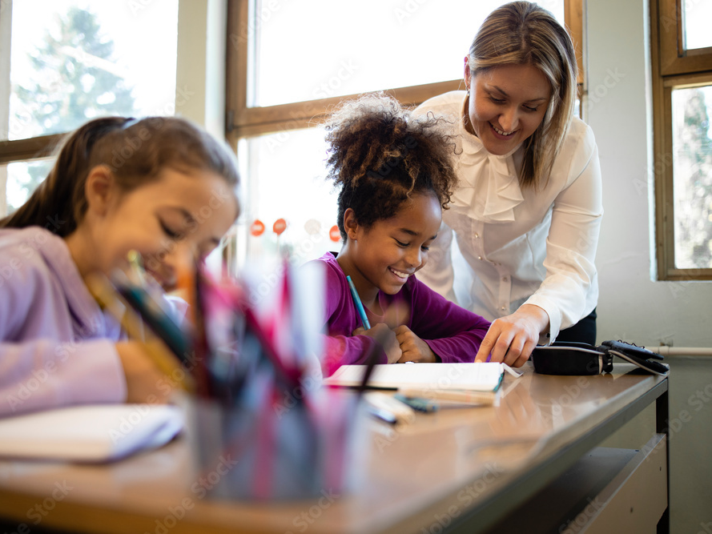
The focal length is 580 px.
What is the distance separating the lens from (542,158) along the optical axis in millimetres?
1378

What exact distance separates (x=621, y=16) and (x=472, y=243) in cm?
107

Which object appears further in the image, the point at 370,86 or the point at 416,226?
the point at 370,86

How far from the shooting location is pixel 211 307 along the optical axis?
0.96 ft

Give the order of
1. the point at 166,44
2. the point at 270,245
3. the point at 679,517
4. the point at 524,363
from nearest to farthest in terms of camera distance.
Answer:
the point at 270,245 < the point at 524,363 < the point at 679,517 < the point at 166,44

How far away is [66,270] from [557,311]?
919mm

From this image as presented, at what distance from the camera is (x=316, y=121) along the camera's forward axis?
2.48 m

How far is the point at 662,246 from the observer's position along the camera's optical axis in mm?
1949

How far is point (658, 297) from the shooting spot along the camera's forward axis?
6.10 feet

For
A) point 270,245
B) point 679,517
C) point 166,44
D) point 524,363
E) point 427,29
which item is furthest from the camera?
point 166,44

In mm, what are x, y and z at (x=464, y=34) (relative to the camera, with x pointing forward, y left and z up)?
(2350, -442, 942)

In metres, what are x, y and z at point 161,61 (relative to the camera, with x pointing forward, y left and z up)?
(2.85, 0.96, 1.01)

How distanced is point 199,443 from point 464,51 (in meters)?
2.30

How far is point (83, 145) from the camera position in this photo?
0.81 metres

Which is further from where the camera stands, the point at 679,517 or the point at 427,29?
the point at 427,29

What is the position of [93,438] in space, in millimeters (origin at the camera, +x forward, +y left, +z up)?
(366, 165, -108)

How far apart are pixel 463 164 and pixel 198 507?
1.32 metres

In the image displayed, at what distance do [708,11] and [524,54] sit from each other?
121 cm

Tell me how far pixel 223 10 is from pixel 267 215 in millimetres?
1021

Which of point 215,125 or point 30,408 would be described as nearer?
point 30,408

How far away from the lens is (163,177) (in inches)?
28.3

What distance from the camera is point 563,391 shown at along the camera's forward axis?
30.5 inches

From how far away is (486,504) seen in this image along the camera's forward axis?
13.8 inches
